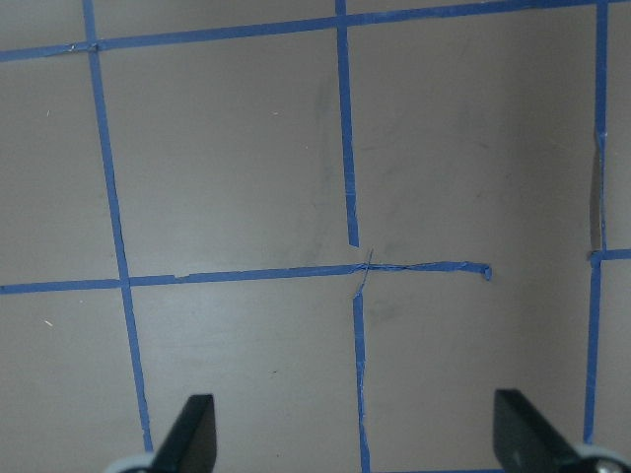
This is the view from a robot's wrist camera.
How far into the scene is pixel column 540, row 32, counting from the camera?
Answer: Roughly 16.3 inches.
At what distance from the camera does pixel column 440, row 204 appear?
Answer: Roughly 17.7 inches.
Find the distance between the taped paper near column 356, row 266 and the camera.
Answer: Roughly 18.3 inches.
